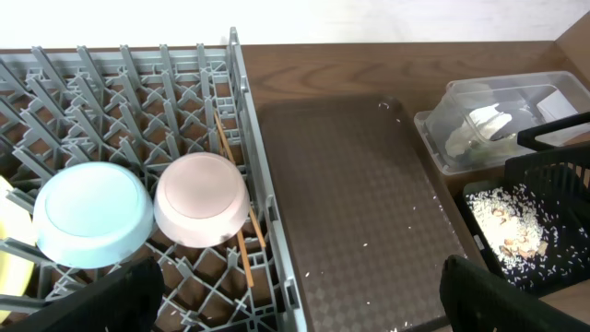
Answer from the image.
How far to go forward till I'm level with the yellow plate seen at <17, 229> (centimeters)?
20.2 centimeters.
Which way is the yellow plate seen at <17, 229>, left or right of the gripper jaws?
Left.
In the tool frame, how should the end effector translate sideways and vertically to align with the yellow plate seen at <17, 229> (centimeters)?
Left 32.2 centimeters and down 14.3 centimeters.
